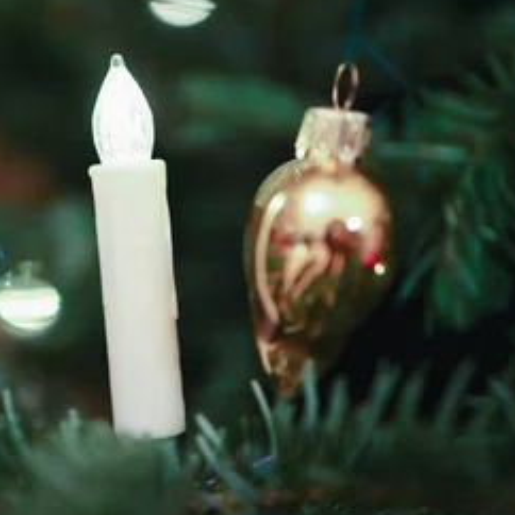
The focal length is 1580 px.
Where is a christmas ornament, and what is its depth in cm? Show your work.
Position in the image: (318, 243)
Edge pixels: (292, 392), (347, 69)
Span in pixels = sqrt((347 - 292)**2 + (392 - 69)**2) = 328 px
Real span ~ 8.5 cm
Depth = focal length * real span / span in pixels = 1580 * 8.5 / 328 = 40.9 cm
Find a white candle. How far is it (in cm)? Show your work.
Position in the image: (137, 262)
Edge pixels: (115, 54), (154, 437)
Span in pixels = sqrt((154 - 115)**2 + (437 - 54)**2) = 385 px
Real span ~ 9.7 cm
Depth = focal length * real span / span in pixels = 1580 * 9.7 / 385 = 39.8 cm
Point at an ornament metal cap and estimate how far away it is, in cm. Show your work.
Position in the image: (337, 124)
Edge pixels: (322, 160), (356, 67)
Span in pixels = sqrt((356 - 322)**2 + (160 - 67)**2) = 99 px
Real span ~ 2.6 cm
Depth = focal length * real span / span in pixels = 1580 * 2.6 / 99 = 41.5 cm
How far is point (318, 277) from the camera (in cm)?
40.6
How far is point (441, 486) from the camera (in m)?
0.33
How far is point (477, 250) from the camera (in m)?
0.44
